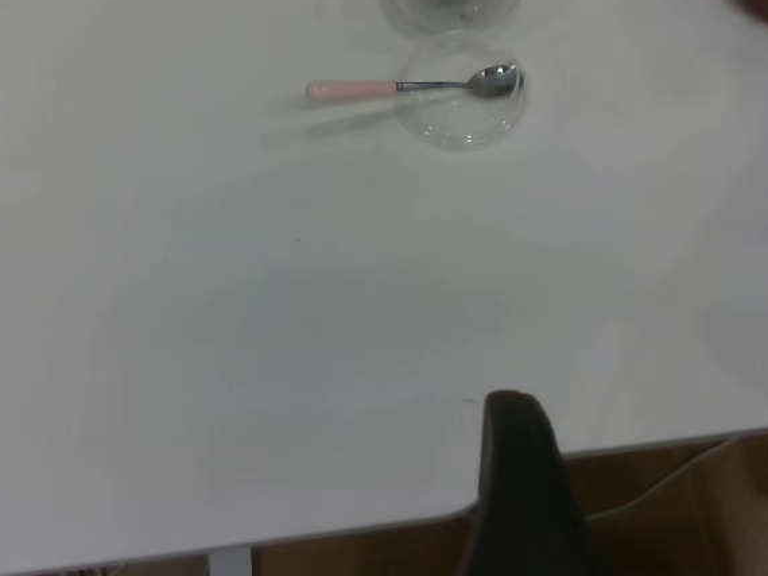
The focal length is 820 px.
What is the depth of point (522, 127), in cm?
54.2
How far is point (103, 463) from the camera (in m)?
0.462
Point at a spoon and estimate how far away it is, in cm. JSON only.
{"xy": [493, 82], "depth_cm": 55.0}
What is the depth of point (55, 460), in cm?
46.5
